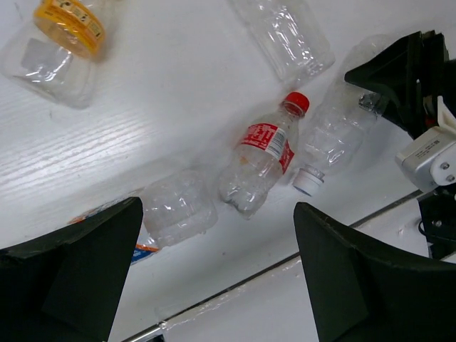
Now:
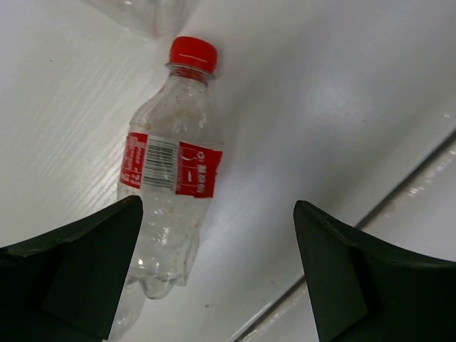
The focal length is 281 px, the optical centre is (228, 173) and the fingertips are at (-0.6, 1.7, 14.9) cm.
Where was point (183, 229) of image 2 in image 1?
[266, 183]
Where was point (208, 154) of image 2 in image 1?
[290, 152]
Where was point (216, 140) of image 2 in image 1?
[293, 148]
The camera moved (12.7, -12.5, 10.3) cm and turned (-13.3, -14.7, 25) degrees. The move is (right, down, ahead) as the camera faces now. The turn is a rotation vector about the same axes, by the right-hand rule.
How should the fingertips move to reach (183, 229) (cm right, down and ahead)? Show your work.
Match in image 1: (266, 183)
Lens distortion: small
With the camera's turn undone = (266, 183) rotated by (13.3, 14.7, -25) degrees = (330, 82)
Parallax in x = 330 − 183 = 147 px
Pixels from centre = 330 − 228 = 102 px
Depth = (focal length × move right − pixels from centre × move ahead) / parallax = (281 × 12.7 − 102 × 10.3) / 147 = (3568.7 − 1050.6) / 147 = 2518.1 / 147 = 17.1 cm
Right of the camera = (x − centre x) × depth / focal length = (183 − 228) × 17.1 / 281 = -2.7 cm
Down from the camera = (y − centre y) × depth / focal length = (229 − 173) × 17.1 / 281 = 3.4 cm
From the fingertips = (right, down, depth) − fingertips = (-2.7, 3.4, 17.1) − (-0.6, 1.7, 14.9) = (-2.1, 1.7, 2.2) cm
Would closing now pinch that exact spot? no
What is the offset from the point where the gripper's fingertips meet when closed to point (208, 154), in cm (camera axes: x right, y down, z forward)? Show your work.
Match in image 1: (290, 152)
Lens distortion: small
With the camera's turn undone = (290, 152) rotated by (13.3, 14.7, -25) degrees = (343, 35)
Parallax in x = 343 − 208 = 135 px
Pixels from centre = 343 − 228 = 115 px
Depth = (focal length × move right − pixels from centre × move ahead) / parallax = (281 × 12.7 − 115 × 10.3) / 135 = (3568.7 − 1184.5) / 135 = 2384.2 / 135 = 17.7 cm
Right of the camera = (x − centre x) × depth / focal length = (208 − 228) × 17.7 / 281 = -1.3 cm
Down from the camera = (y − centre y) × depth / focal length = (154 − 173) × 17.7 / 281 = -1.2 cm
From the fingertips = (right, down, depth) − fingertips = (-1.3, -1.2, 17.7) − (-0.6, 1.7, 14.9) = (-0.7, -2.9, 2.8) cm
Would closing now pinch that exact spot? no
